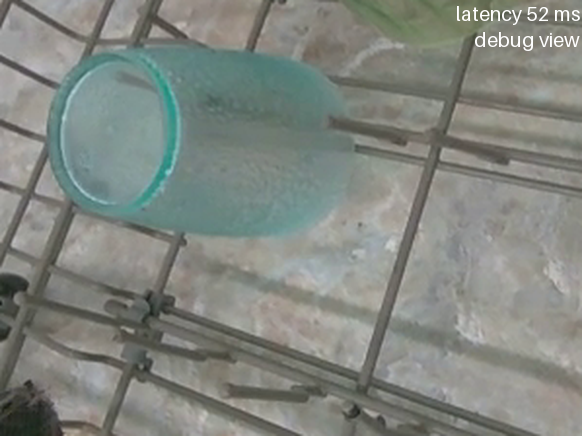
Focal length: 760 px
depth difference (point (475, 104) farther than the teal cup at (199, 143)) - 3.1in
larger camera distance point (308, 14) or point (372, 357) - Point (308, 14)
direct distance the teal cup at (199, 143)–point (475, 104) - 5.4in
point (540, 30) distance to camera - 12.9in
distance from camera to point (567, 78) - 12.3in
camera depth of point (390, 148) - 13.7in
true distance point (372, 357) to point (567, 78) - 5.7in
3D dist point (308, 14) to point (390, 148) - 3.8in
